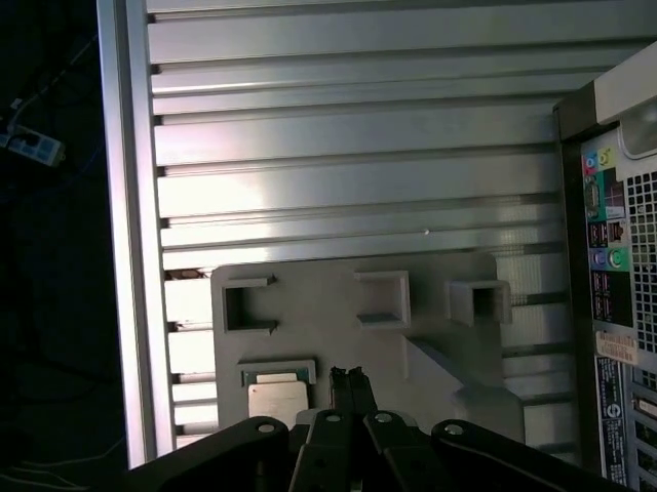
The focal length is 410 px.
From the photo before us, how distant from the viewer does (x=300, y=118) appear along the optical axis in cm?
31.3

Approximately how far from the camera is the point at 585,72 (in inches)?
12.48

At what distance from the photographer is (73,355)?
3.624 feet

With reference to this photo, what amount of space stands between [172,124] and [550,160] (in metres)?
0.296

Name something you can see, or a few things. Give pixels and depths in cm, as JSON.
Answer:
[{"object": "cpu", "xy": [278, 397], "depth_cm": 29.0}, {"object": "grey fixture plate", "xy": [338, 283], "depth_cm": 30.7}]

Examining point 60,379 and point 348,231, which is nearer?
point 348,231

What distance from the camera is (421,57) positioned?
1.032 ft

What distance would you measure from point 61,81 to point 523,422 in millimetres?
1374

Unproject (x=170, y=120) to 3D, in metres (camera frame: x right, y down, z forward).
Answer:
(-0.120, -0.103, 0.313)

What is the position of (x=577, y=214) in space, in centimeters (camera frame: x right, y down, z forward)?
(18.6, -2.9, 29.9)

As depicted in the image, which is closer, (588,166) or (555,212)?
(588,166)

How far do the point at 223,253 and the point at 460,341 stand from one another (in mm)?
193

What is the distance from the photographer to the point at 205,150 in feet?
1.020

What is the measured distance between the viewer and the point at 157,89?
0.311 m

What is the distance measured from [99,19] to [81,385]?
1.085 meters

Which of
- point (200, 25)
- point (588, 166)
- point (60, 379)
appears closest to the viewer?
point (588, 166)

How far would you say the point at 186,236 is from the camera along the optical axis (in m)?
0.311

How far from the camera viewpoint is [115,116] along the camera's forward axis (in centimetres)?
30.9
